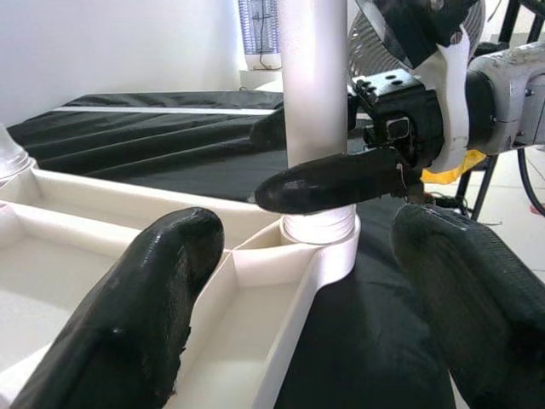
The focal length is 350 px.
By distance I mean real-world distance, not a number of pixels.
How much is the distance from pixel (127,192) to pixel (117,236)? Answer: Approx. 61 millimeters
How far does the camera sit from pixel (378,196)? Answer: Approx. 176 millimeters
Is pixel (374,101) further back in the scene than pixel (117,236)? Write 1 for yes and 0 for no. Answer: 0
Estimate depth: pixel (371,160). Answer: Approx. 171 millimeters
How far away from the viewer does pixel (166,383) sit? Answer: Approx. 65 millimeters
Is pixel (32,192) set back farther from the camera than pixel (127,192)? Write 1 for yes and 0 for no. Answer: 1
